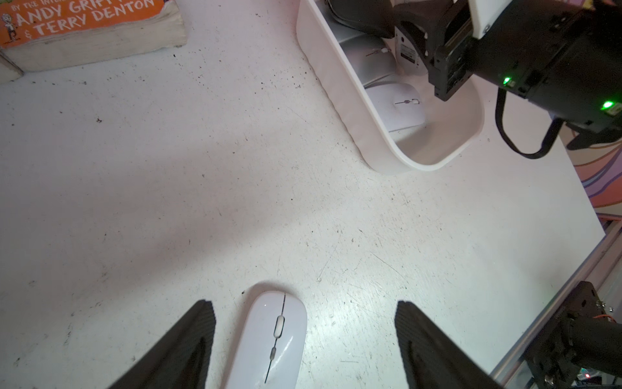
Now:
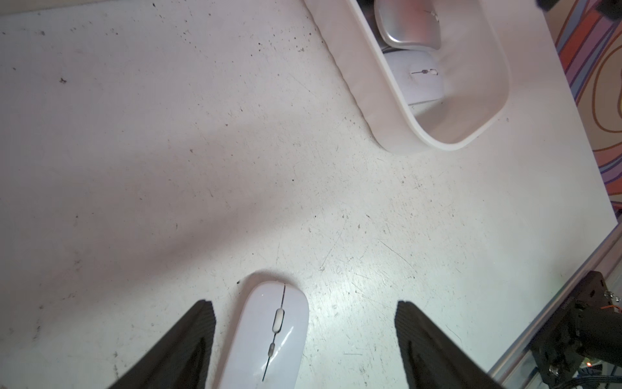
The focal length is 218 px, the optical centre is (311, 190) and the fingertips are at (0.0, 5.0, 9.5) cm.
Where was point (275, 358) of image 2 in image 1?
[276, 362]
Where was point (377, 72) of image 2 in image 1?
[361, 103]
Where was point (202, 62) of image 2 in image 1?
[213, 100]
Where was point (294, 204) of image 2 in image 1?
[293, 221]
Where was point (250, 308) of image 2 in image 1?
[254, 315]
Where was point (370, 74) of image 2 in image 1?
[356, 105]
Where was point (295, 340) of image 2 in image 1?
[294, 345]
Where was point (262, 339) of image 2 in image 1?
[264, 344]
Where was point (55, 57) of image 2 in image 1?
[94, 101]
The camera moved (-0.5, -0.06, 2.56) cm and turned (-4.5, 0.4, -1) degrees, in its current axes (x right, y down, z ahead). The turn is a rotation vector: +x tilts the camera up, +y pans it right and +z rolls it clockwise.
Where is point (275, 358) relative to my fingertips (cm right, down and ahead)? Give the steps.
In image 1: (276, 362)
Lens distortion: small
With the camera's turn undone = (276, 362) rotated by (4.5, -0.4, 1) degrees = (274, 335)
Disparity in y = 335 − 358 = -23 px
Pixels from centre = 335 − 190 = 145 px
Depth = (focal length × move down − pixels from centre × move ahead) ÷ disparity = (218 × (-0.06) − 145 × 2.56) ÷ (-23) = (-13.08 − 371.2) ÷ (-23) = -384.28 ÷ (-23) = 16.7 cm
Right of the camera ≈ -2.8 cm
Down from the camera ≈ 12.0 cm
Offset = (right, down, depth) − fingertips = (-2.8, 12.0, 16.7) − (0.0, 5.0, 9.5) = (-2.8, 7.0, 7.2) cm
Between the fingers? no
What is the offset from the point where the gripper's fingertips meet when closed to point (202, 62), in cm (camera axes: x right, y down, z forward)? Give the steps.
In image 1: (213, 100)
Lens distortion: small
With the camera's turn undone = (213, 100) rotated by (4.5, -0.4, 1) degrees = (209, 77)
Disparity in y = 77 − 62 = 15 px
Pixels from centre = 77 − 190 = -113 px
Depth = (focal length × move down − pixels from centre × move ahead) ÷ disparity = (218 × (-0.06) − (-113) × 2.56) ÷ 15 = (-13.08 − (-289.28)) ÷ 15 = 276.2 ÷ 15 = 18.4 cm
Right of the camera ≈ -9.2 cm
Down from the camera ≈ -10.1 cm
Offset = (right, down, depth) − fingertips = (-9.2, -10.1, 18.4) − (0.0, 5.0, 9.5) = (-9.2, -15.1, 8.9) cm
Between the fingers? no
